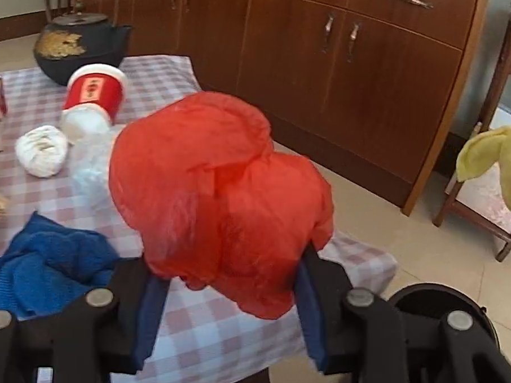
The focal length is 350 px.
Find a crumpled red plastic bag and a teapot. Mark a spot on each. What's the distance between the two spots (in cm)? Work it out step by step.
Crumpled red plastic bag: pixel (221, 195), depth: about 9.3 cm
Teapot: pixel (80, 43), depth: about 42.4 cm
Gap across the image: about 24.9 cm
Depth gap = 42.4 - 9.3 = 33.1 cm
Straight-line distance = sqrt(gap across the image^2 + depth gap^2) = sqrt(24.9^2 + 33.1^2) = 41.4 cm
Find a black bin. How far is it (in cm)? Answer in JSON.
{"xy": [435, 299], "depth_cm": 47.9}
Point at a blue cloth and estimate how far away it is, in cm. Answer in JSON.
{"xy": [46, 263], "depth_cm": 16.6}
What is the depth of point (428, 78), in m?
0.86
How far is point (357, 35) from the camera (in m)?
0.97
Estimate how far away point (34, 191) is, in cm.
27.0
